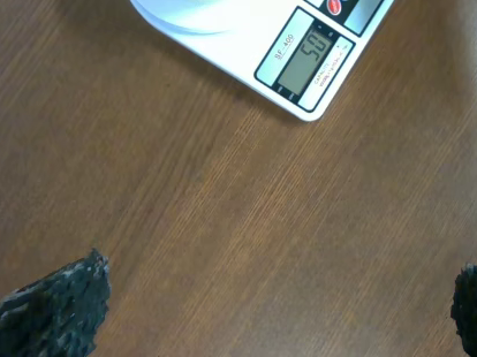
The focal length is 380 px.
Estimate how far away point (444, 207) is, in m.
0.30
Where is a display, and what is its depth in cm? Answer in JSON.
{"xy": [313, 47], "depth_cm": 29.6}
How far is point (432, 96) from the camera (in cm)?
30.8
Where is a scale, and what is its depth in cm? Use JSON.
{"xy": [282, 38], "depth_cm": 29.4}
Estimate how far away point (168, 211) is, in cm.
30.8
